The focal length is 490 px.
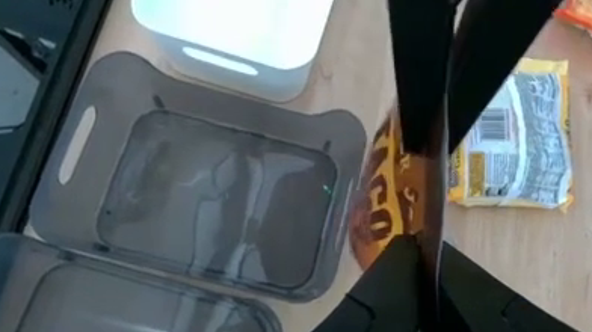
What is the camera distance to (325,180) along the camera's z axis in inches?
16.49

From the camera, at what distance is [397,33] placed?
8.4cm

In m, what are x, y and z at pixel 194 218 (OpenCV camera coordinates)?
(-0.080, 0.042, 0.408)

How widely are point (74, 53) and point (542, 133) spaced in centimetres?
40.2

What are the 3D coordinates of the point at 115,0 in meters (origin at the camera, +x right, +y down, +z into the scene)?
(-0.157, -0.146, 0.454)

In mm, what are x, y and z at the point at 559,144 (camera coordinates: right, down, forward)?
(236, -20, 409)

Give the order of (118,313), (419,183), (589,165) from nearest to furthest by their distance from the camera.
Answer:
(419,183) < (118,313) < (589,165)

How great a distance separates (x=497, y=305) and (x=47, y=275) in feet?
1.287

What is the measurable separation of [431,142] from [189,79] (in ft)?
1.106

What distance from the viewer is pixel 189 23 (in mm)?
385

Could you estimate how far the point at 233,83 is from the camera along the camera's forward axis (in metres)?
0.397

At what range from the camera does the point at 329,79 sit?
0.447 meters

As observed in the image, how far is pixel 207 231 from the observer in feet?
1.330

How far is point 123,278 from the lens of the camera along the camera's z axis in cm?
39.3

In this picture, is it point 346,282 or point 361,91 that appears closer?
point 346,282

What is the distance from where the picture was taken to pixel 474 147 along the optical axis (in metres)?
0.398

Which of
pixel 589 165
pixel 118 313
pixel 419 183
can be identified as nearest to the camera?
pixel 419 183

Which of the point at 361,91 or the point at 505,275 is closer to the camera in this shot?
the point at 505,275

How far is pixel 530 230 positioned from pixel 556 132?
92 millimetres

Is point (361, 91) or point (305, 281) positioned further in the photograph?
point (361, 91)

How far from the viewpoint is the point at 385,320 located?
66mm

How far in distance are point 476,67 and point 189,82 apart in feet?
1.050

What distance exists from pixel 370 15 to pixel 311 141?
0.484 ft
